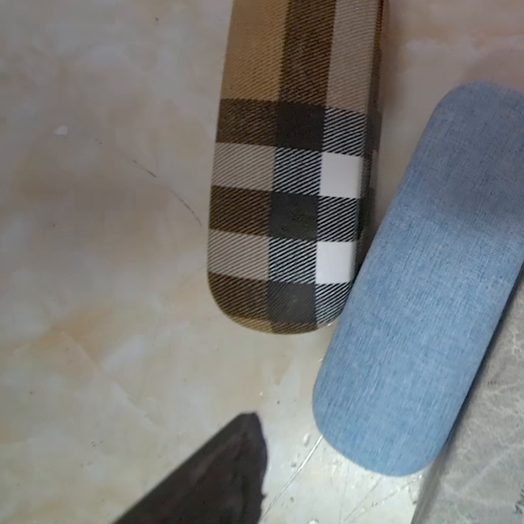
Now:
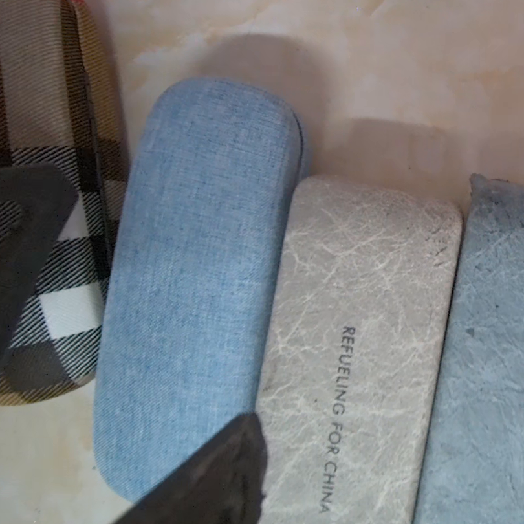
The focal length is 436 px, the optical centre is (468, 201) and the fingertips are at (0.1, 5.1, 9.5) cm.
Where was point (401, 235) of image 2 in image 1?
out of view
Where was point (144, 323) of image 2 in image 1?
[403, 292]
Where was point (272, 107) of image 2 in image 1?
out of view
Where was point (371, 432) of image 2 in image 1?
out of view
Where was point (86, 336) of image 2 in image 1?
[339, 288]
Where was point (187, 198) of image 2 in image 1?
[468, 190]
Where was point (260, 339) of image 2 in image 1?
[493, 335]
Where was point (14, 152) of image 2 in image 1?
[327, 110]
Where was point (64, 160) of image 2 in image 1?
[360, 127]
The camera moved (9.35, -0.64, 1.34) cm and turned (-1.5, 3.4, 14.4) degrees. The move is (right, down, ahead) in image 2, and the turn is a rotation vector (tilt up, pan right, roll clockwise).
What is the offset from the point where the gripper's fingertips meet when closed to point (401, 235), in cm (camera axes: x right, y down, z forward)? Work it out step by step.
Match in image 1: out of view, so can't triangulate
Estimated depth ≈ 16.8 cm
Right of the camera = (x - centre x) · depth / focal length = (401 - 468) · 16.8 / 436 = -2.6 cm
Down from the camera = (y - centre y) · depth / focal length = (235 - 201) · 16.8 / 436 = 1.3 cm
Offset = (right, down, depth) - fingertips = (-2.6, 1.3, 16.8) - (0.1, 5.1, 9.5) = (-2.7, -3.8, 7.3) cm
Is that point where the fingertips would close? no
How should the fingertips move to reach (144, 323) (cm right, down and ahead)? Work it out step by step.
Match in image 1: (403, 292)
Lens distortion: small
With the camera's turn undone = (403, 292) rotated by (1.5, -3.4, -14.4) degrees = (400, 298)
Disparity in x = 400 - 144 = 256 px
Pixels from centre = 400 - 468 = -68 px
Depth = (focal length · move right - pixels from centre · move ahead) / disparity = (436 · 9.35 - (-68) · 1.34) / 256 = (4076.6 - (-91.12)) / 256 = 4167.72 / 256 = 16.3 cm
Right of the camera ≈ -12.1 cm
Down from the camera ≈ 4.3 cm
Offset = (right, down, depth) - fingertips = (-12.1, 4.3, 16.3) - (0.1, 5.1, 9.5) = (-12.2, -0.8, 6.8) cm
Is that point where the fingertips would close? no
